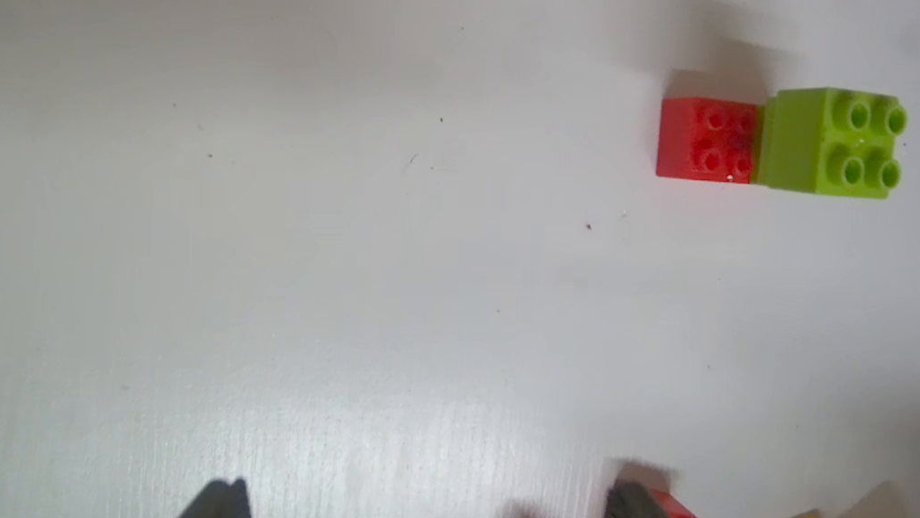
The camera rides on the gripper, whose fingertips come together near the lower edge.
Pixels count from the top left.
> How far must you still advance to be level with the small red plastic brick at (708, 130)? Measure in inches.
Approximately 6.4 inches.
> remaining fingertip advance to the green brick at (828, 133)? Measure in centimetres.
Around 14.2 centimetres forward.
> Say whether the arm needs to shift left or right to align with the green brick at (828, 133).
Pretty sure it's right.
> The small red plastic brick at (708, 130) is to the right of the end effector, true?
Yes
